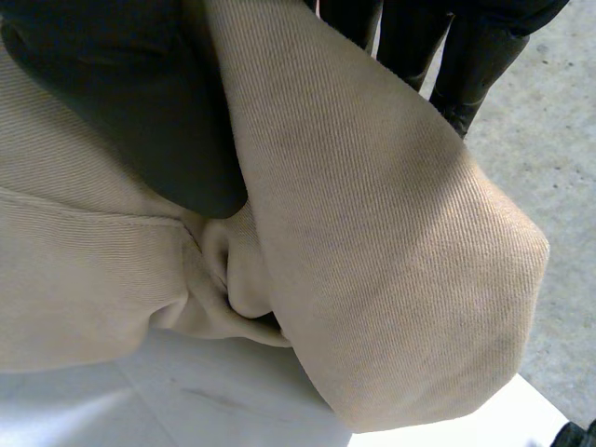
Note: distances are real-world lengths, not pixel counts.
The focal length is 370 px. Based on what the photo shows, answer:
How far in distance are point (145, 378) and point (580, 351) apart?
2.139 feet

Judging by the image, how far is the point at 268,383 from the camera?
0.26 meters

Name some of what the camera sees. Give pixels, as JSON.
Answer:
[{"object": "beige garment", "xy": [372, 234]}]

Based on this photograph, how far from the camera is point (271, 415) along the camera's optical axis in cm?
24.2

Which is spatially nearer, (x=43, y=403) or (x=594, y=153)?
(x=43, y=403)

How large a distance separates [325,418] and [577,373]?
531 millimetres

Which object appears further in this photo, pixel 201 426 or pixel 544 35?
pixel 544 35

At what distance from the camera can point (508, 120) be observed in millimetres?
574

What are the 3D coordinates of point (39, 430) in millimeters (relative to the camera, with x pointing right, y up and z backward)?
(-114, -94, -163)

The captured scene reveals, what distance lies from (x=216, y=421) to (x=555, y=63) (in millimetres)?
647

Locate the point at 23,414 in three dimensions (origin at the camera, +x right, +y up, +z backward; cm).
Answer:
(-12.2, -8.8, -16.4)

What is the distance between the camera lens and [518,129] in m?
0.57

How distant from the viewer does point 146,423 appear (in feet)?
0.63

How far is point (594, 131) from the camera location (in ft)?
1.74

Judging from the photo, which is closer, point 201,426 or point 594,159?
point 201,426

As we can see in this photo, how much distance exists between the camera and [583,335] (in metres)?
0.56

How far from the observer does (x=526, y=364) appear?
60.2 cm

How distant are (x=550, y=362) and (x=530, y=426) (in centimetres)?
16.6
